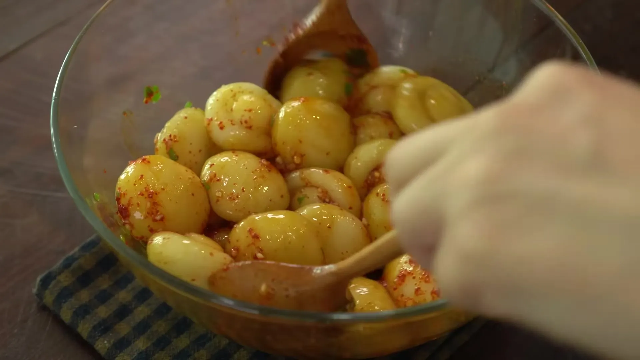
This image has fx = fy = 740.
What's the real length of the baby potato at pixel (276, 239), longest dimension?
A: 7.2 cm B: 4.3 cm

B

